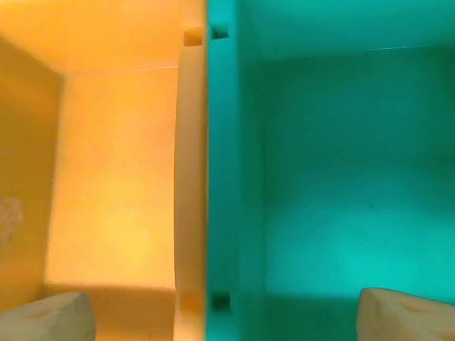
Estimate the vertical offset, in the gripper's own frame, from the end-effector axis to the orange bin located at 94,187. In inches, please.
Down 1.5 inches
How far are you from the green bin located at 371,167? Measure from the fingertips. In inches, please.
4.8 inches
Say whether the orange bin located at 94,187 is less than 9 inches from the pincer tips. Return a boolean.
True
